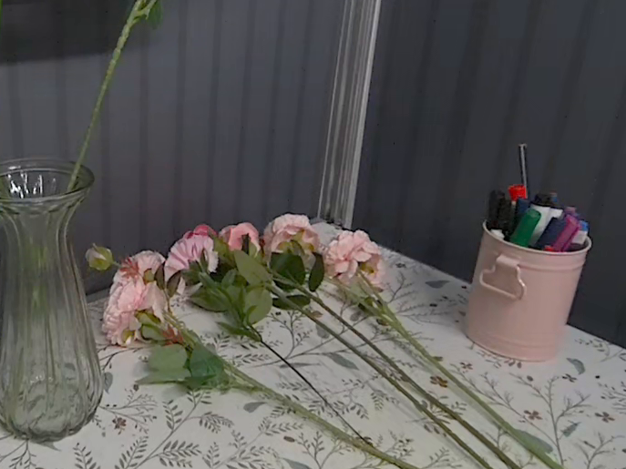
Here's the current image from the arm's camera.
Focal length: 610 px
distance camera to the spot at <501, 378>: 692 mm
the spot at <39, 272> to the spot at <56, 90> dist: 259 mm
the spot at <56, 90> depth (from camera): 617 mm
